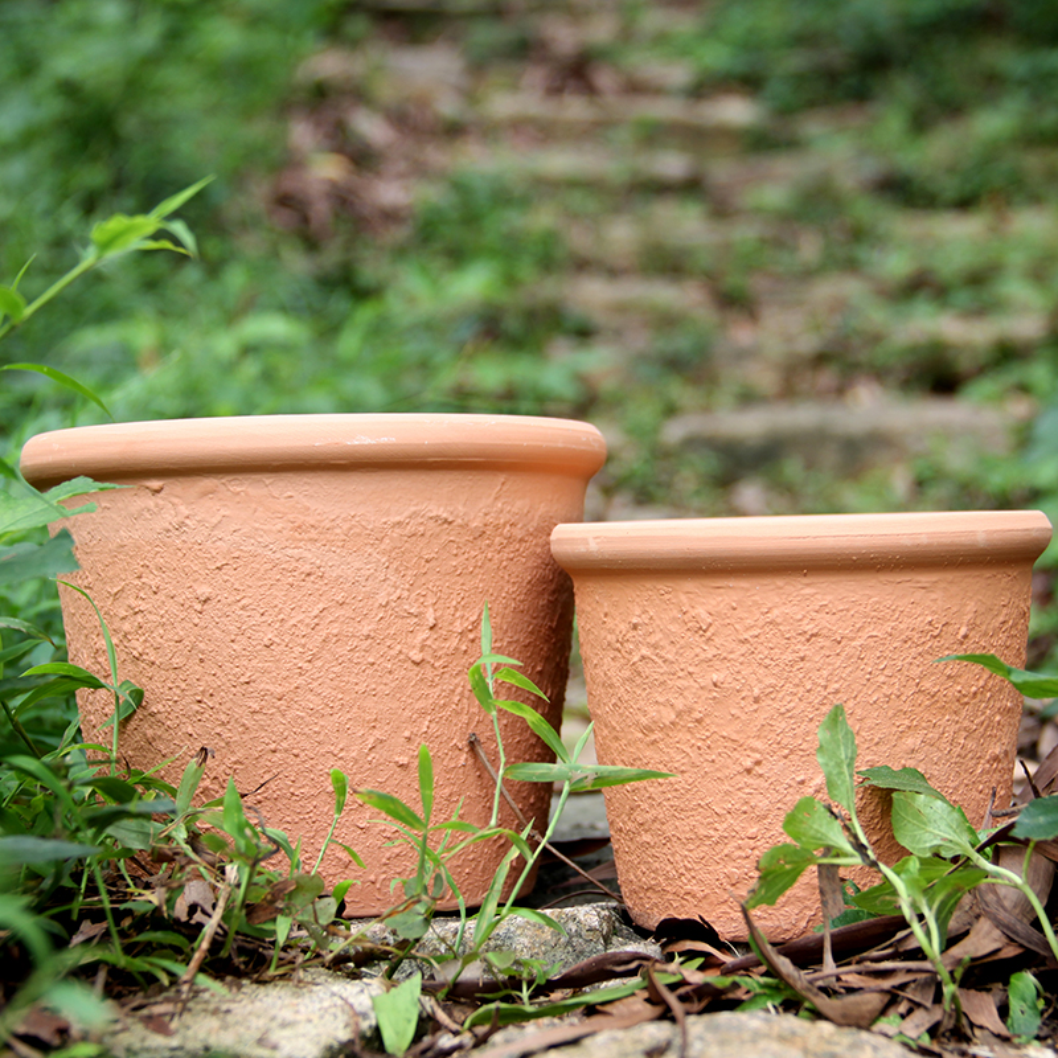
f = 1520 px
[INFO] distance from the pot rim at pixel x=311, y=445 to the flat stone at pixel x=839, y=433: 1.04 m
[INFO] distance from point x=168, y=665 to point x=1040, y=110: 1.84 m
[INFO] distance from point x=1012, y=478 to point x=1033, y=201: 0.69 m
